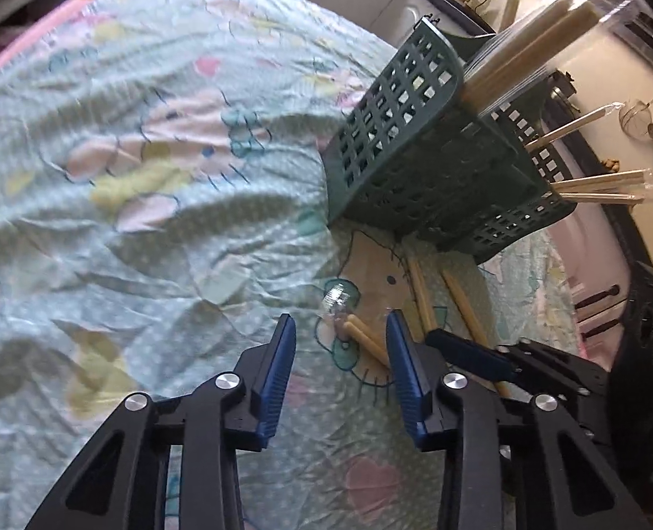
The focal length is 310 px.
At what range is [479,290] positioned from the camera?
0.821 feet

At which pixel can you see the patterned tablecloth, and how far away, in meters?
(135, 191), 0.128 meters

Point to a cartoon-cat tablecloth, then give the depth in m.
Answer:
(146, 142), 0.141 m

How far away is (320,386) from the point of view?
0.14 m

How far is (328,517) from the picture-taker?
108mm

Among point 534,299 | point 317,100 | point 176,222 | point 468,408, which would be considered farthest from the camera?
point 534,299

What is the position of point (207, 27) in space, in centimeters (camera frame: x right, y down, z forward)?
(-11.5, -22.2, 21.4)

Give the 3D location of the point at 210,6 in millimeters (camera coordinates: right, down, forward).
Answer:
(-131, -280, 234)

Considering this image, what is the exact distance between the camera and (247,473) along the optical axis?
0.10 m

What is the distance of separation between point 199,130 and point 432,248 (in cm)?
18.9

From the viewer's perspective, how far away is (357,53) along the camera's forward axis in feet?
1.15

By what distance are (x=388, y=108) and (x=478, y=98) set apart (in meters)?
0.06

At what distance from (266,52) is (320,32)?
148 mm

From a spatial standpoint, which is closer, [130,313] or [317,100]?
[130,313]

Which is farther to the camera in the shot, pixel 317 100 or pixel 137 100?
pixel 317 100

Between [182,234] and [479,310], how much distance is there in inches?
8.92

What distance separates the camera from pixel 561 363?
14.4 cm

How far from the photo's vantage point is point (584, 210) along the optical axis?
1.526ft

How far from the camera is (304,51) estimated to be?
10.90 inches
